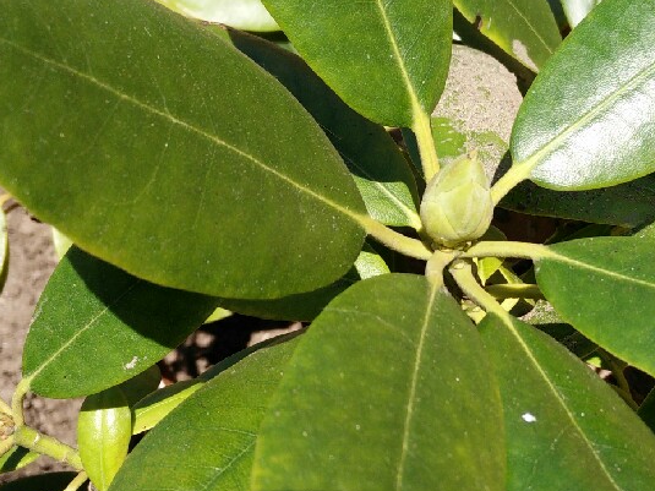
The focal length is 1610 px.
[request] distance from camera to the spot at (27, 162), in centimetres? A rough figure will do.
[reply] 34 centimetres.
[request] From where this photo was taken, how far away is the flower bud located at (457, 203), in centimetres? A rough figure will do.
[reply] 41 centimetres.
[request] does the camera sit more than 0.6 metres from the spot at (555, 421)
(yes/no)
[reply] No.
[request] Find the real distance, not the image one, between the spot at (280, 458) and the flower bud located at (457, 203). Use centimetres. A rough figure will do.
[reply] 10 centimetres.
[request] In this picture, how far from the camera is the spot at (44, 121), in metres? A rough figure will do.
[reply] 0.34 metres.
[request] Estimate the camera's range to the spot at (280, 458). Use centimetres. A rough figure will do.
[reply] 34 centimetres.
